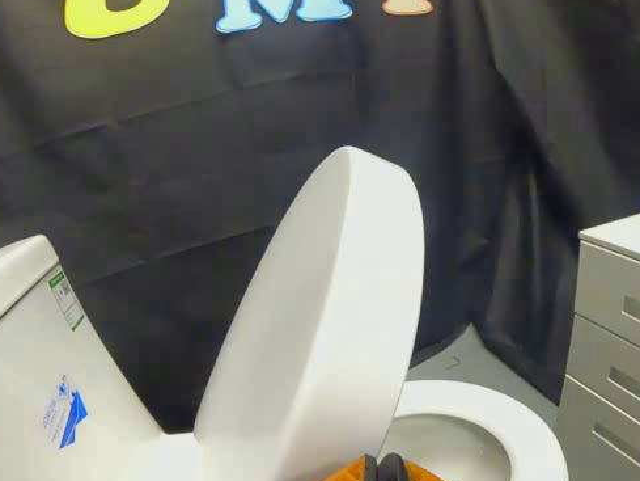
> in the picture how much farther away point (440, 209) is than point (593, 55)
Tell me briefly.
It's 31.7 cm farther away.
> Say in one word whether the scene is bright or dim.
Bright
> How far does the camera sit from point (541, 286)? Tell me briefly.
98.9 cm or so.
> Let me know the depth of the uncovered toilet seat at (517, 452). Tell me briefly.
I'd estimate 30.9 cm.
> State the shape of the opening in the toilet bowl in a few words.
A rounded oval
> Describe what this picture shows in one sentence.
A white toilet with a partly raised lid stands in front of a black curtain, with a set of grey drawers to the right and colorful letters hanging above.
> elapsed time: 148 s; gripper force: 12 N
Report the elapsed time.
148 s
